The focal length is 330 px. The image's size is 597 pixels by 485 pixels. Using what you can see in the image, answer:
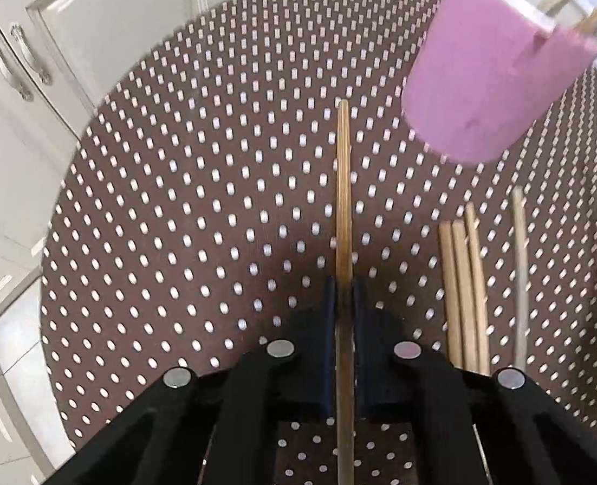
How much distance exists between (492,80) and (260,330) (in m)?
0.150

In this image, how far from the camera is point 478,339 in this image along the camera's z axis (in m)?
0.145

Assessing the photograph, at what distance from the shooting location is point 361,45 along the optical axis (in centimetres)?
19.7

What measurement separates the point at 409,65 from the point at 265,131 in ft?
0.362

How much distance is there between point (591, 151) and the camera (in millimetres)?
181

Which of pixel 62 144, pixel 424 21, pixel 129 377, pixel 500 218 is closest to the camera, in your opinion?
pixel 129 377

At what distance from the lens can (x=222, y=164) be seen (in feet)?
0.557

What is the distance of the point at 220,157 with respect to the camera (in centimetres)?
17.1

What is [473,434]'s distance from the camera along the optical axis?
4.7 centimetres

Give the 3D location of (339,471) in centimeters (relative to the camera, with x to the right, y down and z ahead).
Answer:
(1.3, 9.7, 11.6)

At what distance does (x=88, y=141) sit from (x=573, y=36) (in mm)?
254

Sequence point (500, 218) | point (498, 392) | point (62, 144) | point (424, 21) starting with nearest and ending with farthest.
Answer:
point (498, 392)
point (500, 218)
point (424, 21)
point (62, 144)

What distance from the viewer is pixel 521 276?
6.04 inches

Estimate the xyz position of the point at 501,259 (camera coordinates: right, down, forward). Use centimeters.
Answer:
(11.0, 1.2, 15.9)

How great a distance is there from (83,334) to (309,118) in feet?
0.566

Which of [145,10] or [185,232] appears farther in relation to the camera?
[145,10]

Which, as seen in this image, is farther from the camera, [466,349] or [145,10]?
[145,10]

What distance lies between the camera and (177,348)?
146 mm

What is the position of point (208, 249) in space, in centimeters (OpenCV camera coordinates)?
(-4.4, 0.4, 15.8)

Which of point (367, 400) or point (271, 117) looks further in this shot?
point (271, 117)

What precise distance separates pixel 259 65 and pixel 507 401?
8.24 inches

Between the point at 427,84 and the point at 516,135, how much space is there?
0.187ft

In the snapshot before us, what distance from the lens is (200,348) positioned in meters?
0.147
